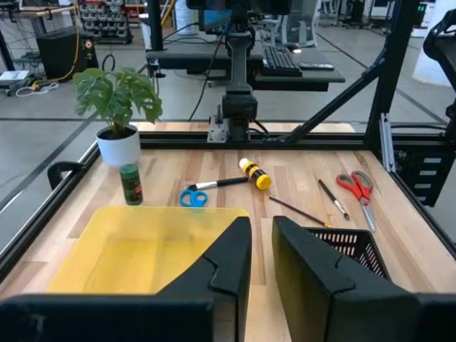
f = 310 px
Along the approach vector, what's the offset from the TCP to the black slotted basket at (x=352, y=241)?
Roughly 33.3 centimeters.
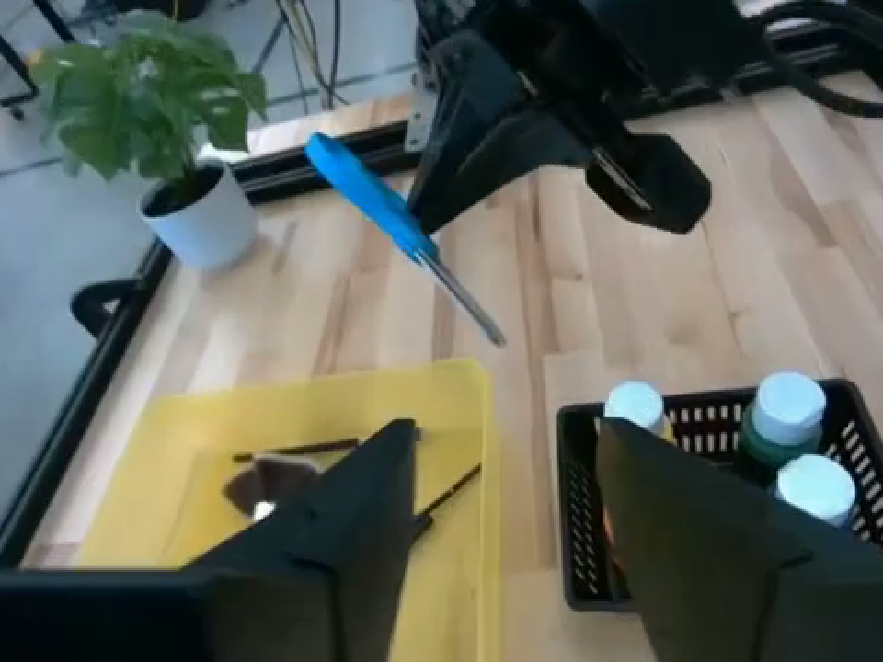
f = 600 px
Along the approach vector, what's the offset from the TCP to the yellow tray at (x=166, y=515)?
Roughly 25.8 centimeters.
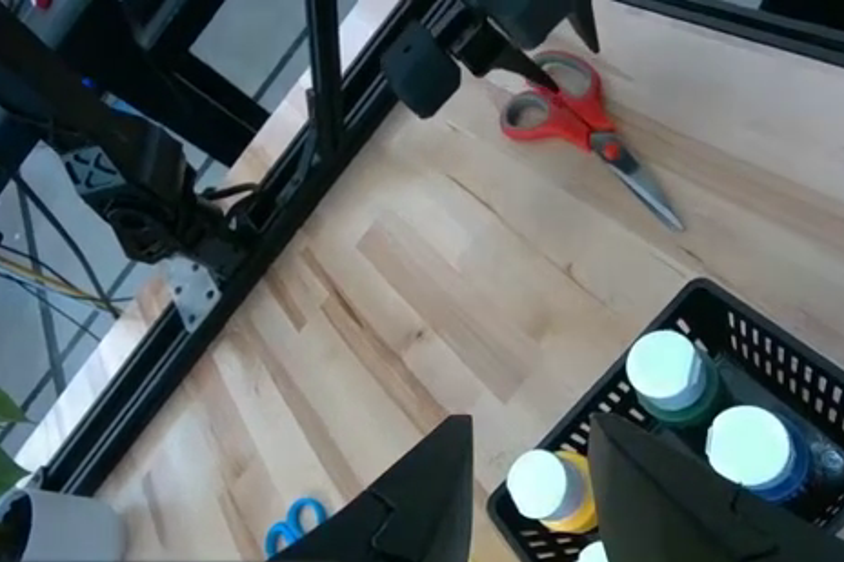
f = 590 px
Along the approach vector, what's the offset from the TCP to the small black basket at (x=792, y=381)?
Roughly 14.7 centimeters.
